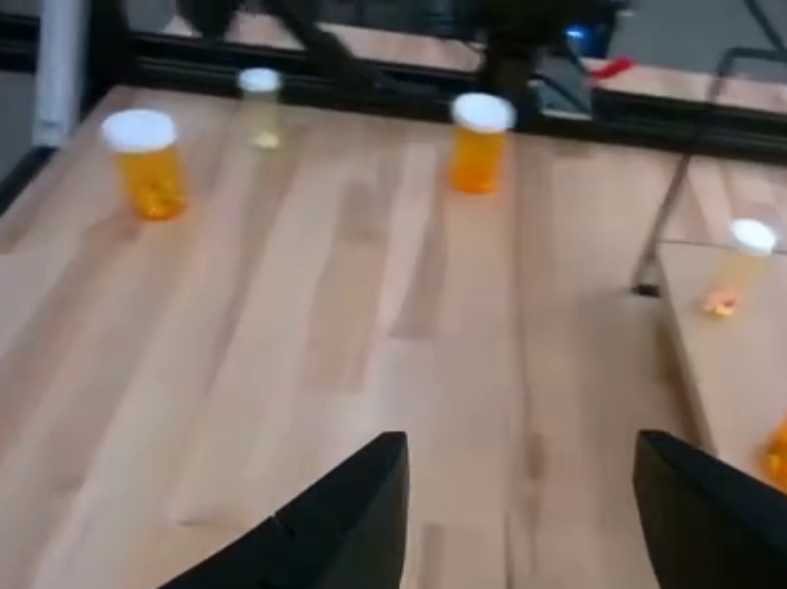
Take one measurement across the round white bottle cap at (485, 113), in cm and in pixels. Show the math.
Real size ~ 4.9 cm
Endpoints: (452, 113), (514, 113)
Apparent size = 514 - 452 = 62 px
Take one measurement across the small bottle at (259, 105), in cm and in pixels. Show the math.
Real size ~ 6.3 cm
Endpoints: (259, 68), (259, 146)
Apparent size = 146 - 68 = 78 px
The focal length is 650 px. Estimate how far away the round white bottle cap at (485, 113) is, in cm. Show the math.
Depth = focal length * real size / apparent size = 650 * 4.9 / 62 = 51.4 cm
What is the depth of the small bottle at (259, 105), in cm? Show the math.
Depth = focal length * real size / apparent size = 650 * 6.3 / 78 = 52.5 cm
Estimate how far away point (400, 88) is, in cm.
60.8
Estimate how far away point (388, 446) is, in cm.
9.9
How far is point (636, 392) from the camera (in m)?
0.419
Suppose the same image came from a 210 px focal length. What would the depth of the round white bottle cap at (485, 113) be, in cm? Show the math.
Depth = focal length * real size / apparent size = 210 * 4.9 / 62 = 16.6 cm
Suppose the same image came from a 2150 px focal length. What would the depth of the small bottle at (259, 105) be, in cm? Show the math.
Depth = focal length * real size / apparent size = 2150 * 6.3 / 78 = 173.7 cm
